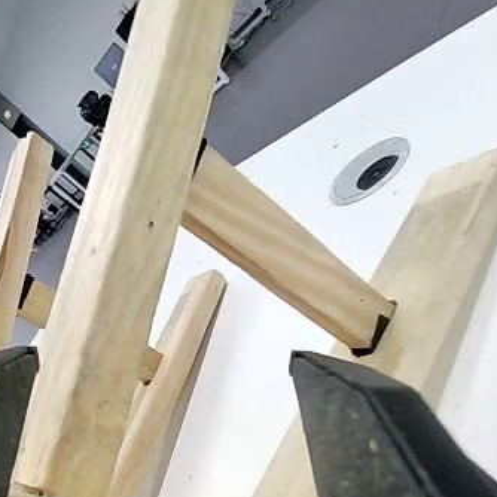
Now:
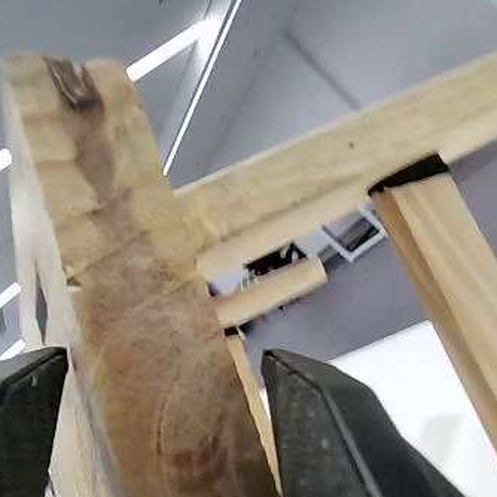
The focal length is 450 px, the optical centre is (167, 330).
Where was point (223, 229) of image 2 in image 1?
moved
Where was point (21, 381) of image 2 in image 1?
on the gripper
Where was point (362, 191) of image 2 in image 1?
moved
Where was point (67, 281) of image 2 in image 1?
moved
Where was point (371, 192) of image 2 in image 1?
moved
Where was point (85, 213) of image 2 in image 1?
moved
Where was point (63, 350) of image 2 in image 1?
on the gripper
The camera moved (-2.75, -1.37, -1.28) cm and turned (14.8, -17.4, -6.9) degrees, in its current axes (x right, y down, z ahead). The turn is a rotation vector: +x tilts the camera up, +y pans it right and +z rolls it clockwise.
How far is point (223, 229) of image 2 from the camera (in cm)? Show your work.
Match in image 1: it moved, so can't triangulate
Depth by eye ≈ 12.5 cm
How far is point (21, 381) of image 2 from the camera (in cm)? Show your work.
Match in image 1: it moves with the camera, so can't triangulate
Depth by eye ≈ 8.2 cm
